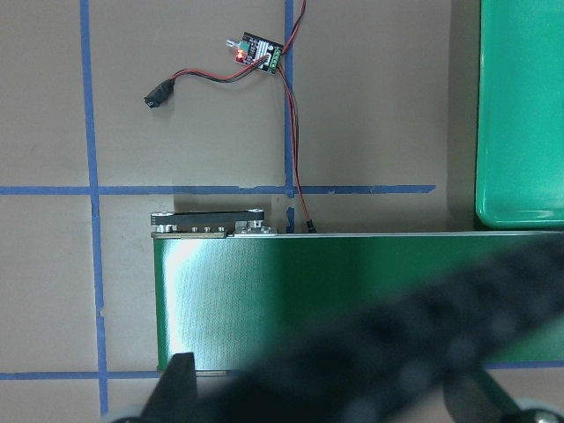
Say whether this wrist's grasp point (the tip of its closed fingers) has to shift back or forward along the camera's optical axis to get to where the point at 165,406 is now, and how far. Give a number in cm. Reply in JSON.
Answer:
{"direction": "back", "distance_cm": 4.8}

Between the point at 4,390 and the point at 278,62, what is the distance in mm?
542

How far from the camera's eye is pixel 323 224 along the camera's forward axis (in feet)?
1.696

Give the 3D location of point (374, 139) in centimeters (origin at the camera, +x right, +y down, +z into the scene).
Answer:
(11.2, -9.2, 50.9)

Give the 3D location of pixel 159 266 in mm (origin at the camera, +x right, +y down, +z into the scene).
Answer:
(-134, 58, 441)

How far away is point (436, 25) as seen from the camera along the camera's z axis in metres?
0.498

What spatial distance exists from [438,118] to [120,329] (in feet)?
1.580

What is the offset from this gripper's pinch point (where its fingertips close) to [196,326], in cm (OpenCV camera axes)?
(-10.9, 6.7, 28.7)

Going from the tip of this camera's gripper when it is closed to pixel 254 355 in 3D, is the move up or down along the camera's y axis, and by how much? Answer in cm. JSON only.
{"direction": "down", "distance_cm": 10.0}

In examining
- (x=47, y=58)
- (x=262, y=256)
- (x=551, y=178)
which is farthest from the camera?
(x=551, y=178)

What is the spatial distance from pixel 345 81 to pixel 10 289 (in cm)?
49.0

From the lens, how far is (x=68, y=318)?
0.517 metres

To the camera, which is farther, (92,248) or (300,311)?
(92,248)

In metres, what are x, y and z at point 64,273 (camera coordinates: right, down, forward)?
(-0.275, 0.076, 0.511)

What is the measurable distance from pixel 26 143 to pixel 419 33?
1.619ft

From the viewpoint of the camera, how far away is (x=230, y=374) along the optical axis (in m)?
0.455

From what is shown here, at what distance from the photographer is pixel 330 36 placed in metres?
0.494

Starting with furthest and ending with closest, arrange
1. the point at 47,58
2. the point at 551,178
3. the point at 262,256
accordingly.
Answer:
the point at 551,178, the point at 47,58, the point at 262,256

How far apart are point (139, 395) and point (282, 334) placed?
0.228 metres

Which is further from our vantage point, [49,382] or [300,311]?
[49,382]

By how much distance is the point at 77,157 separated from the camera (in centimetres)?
49.6

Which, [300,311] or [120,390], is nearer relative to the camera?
[300,311]

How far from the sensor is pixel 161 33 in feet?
1.592

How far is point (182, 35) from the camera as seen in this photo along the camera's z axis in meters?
0.486

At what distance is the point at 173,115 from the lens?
19.51 inches

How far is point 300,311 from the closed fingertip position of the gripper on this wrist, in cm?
29.4

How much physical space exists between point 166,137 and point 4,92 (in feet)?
0.645
